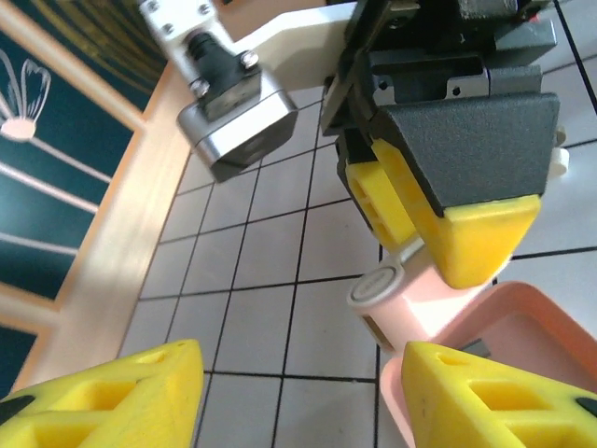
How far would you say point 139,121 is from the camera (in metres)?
0.65

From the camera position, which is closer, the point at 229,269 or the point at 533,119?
the point at 533,119

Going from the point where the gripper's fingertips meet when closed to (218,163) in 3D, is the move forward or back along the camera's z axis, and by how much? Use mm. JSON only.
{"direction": "forward", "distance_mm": 45}

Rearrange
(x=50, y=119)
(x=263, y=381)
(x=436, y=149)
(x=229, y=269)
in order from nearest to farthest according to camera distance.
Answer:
(x=436, y=149) < (x=263, y=381) < (x=229, y=269) < (x=50, y=119)

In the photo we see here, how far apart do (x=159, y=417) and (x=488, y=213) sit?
10.5 cm

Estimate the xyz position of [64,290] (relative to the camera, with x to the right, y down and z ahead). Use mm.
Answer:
(-315, 88, 497)

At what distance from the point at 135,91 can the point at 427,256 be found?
668 mm

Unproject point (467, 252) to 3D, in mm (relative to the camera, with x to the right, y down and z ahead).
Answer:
(57, 9, 123)

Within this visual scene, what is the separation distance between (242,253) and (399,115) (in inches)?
15.70

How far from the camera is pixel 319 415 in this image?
32.7 centimetres

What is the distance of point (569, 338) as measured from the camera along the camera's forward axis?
0.786ft

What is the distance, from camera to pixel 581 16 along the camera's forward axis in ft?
1.24

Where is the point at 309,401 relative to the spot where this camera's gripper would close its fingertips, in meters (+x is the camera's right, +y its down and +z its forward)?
(0.010, 0.128, 0.245)

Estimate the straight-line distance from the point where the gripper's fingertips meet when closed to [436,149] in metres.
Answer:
0.07

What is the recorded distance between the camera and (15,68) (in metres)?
0.50

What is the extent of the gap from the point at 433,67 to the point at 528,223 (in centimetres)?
6.1

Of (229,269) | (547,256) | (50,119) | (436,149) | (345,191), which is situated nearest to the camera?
(436,149)

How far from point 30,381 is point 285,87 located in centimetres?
50.0

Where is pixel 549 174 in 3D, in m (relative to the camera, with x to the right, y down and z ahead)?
(0.217, -0.045, 0.313)

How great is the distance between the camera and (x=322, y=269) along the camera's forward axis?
407 millimetres

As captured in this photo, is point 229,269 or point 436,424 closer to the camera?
point 436,424

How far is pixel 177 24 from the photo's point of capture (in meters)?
0.12

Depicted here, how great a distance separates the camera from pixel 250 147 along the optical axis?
143 mm

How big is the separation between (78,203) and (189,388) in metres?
0.54

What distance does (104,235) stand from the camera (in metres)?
0.56

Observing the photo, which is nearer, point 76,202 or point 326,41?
point 326,41

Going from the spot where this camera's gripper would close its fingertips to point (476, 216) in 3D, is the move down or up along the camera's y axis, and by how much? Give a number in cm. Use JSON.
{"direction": "up", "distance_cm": 3.7}
